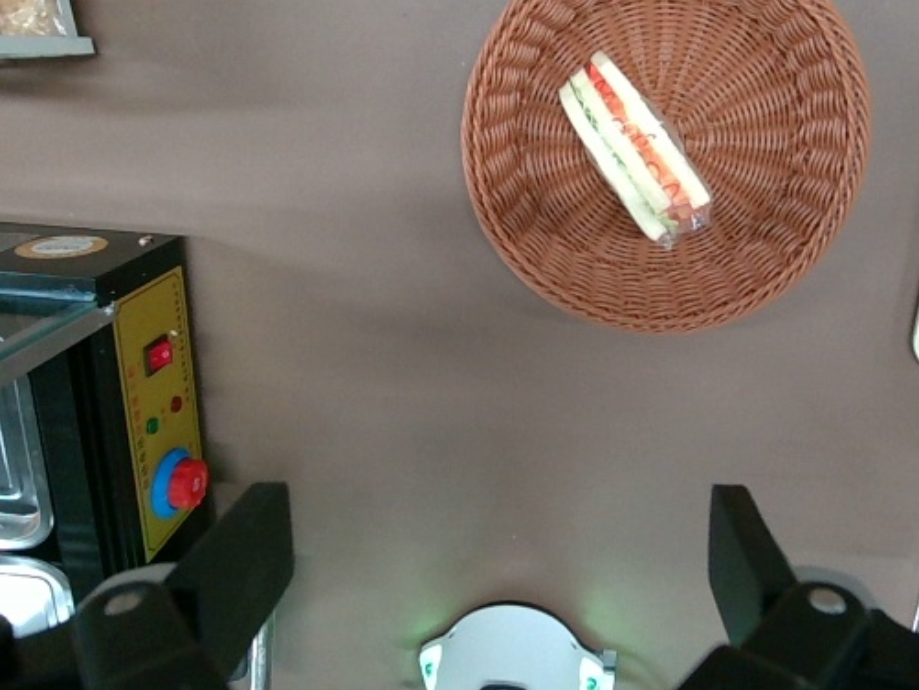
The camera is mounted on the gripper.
sideways + vertical offset from gripper axis to the basket @ <719, 28>

Right: 5.2 inches and up: 6.5 inches

